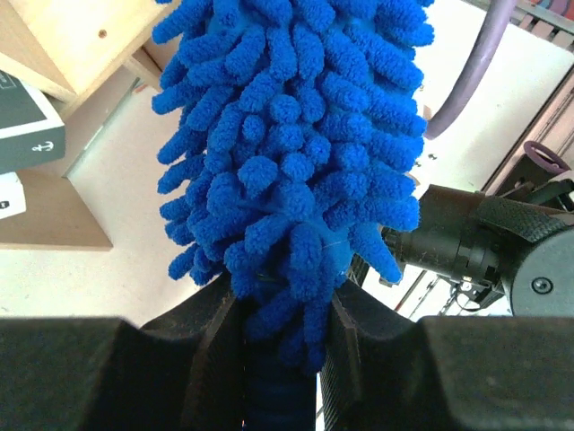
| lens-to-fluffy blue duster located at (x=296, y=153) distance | 10 cm |
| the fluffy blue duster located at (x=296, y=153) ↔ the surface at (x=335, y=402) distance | 6 cm |
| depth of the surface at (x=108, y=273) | 55 cm |
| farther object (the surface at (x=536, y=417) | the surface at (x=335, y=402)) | the surface at (x=335, y=402) |
